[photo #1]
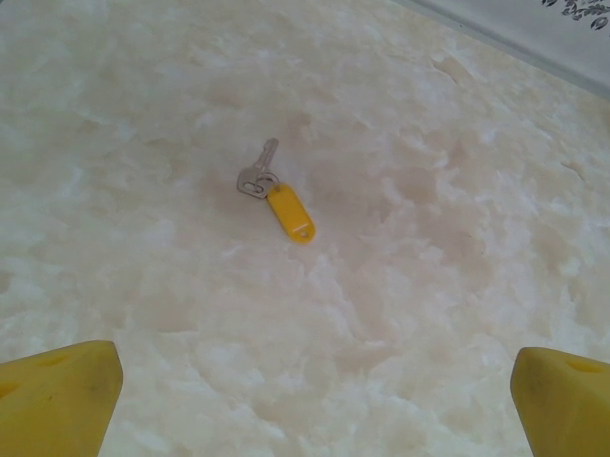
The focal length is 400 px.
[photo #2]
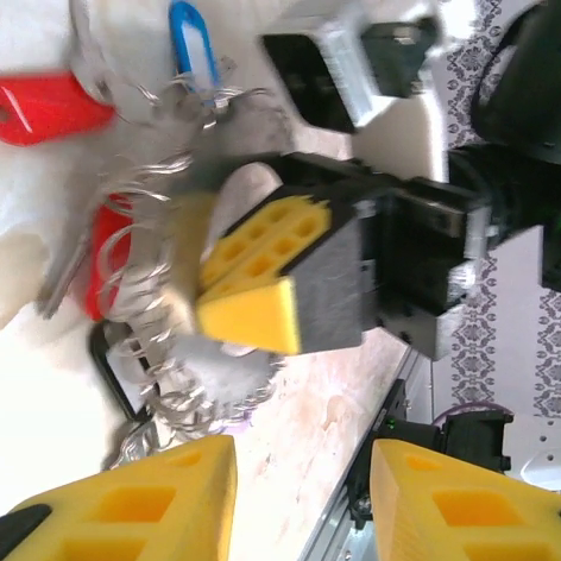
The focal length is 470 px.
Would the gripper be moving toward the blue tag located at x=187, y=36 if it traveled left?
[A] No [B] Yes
B
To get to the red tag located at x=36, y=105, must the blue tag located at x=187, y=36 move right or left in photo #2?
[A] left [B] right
A
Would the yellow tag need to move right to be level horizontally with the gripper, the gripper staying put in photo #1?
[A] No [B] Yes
B
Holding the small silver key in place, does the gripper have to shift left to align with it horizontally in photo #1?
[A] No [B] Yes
B
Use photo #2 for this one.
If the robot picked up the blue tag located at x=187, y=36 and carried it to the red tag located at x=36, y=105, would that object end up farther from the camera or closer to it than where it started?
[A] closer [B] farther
A
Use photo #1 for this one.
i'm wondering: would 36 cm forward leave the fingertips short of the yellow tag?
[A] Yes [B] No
B
